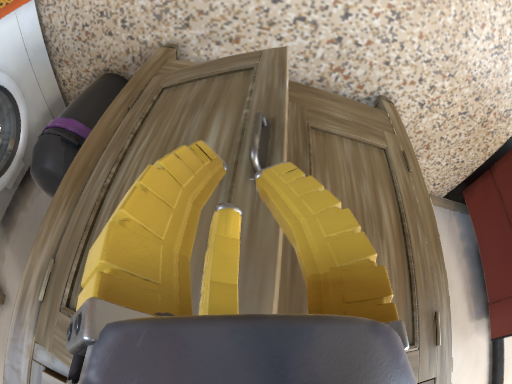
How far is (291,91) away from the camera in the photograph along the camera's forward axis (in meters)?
0.620

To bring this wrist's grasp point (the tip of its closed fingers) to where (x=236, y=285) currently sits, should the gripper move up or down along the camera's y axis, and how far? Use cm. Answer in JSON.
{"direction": "down", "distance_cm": 4.6}

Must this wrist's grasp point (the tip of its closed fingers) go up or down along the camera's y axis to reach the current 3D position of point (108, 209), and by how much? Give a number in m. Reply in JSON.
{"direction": "down", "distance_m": 0.028}

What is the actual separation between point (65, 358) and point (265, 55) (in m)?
0.602

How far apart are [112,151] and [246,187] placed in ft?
0.937

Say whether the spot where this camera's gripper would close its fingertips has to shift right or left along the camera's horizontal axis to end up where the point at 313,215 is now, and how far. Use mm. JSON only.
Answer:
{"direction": "right", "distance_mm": 33}

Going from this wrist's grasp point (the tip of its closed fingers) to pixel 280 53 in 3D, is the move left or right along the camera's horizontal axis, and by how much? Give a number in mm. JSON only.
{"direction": "right", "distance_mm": 60}

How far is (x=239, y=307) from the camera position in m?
0.195

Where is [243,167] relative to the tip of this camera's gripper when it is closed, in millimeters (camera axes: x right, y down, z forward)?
(-3, -27, 148)

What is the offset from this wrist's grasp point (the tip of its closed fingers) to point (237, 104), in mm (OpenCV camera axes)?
(-18, -139, 242)

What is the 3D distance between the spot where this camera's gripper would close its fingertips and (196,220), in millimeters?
59

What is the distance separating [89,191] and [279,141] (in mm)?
314

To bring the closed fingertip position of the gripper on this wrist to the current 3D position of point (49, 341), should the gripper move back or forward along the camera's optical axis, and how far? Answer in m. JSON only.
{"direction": "forward", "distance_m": 0.068}

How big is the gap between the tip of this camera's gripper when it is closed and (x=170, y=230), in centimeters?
7.3

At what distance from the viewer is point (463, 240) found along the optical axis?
106.4 cm

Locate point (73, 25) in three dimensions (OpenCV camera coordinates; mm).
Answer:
(-656, -598, 565)

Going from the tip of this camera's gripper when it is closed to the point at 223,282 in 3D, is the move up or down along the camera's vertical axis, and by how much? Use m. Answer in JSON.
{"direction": "down", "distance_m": 0.044}

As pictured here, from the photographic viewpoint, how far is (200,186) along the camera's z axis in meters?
0.092

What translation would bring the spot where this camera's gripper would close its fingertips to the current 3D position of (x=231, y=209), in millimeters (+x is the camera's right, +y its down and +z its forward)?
(-3, 12, 3)

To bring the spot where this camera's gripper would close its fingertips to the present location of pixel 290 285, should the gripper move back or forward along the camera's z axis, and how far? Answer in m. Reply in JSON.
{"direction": "forward", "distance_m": 0.208}
